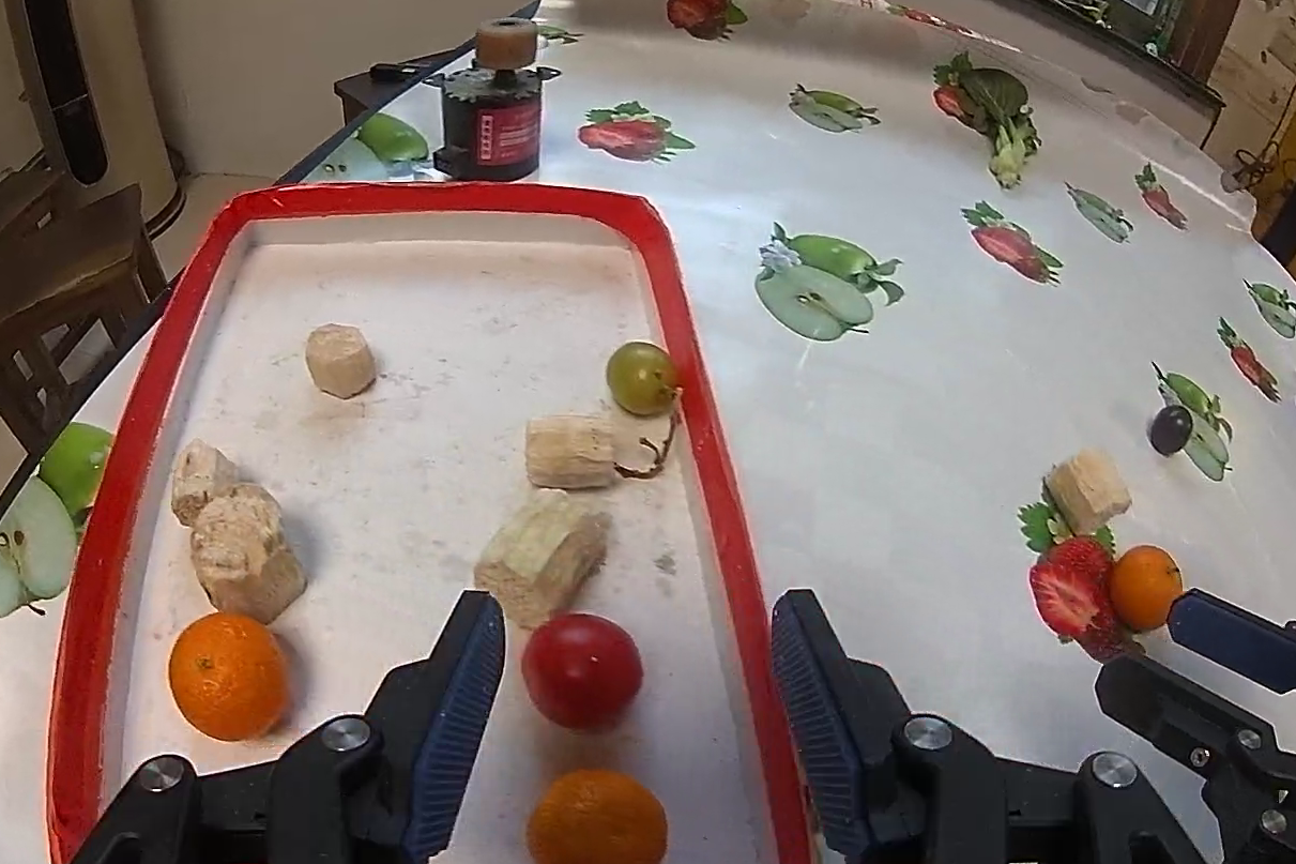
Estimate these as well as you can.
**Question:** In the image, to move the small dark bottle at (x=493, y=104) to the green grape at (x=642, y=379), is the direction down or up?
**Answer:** down

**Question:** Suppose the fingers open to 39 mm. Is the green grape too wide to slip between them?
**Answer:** No

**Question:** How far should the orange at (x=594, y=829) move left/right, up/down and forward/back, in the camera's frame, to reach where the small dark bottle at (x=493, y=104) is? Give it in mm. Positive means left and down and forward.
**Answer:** 65, -266, 179

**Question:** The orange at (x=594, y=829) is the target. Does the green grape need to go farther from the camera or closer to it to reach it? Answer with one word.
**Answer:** closer

